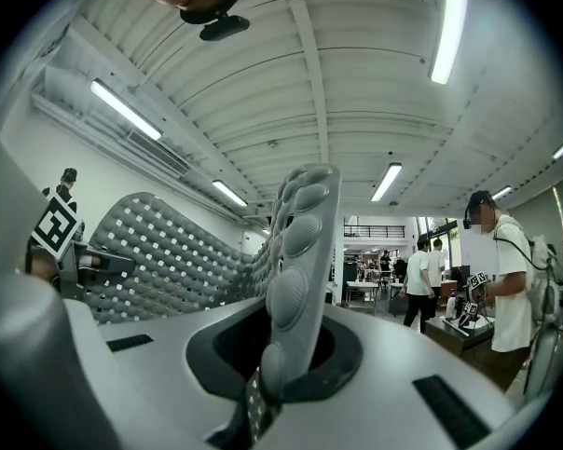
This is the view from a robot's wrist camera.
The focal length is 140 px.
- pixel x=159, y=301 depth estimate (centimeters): 22.0
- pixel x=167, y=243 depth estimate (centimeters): 24.4
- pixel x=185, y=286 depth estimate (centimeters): 26.1
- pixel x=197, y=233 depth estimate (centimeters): 29.8
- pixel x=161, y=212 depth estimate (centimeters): 24.1
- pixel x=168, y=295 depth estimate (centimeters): 23.4
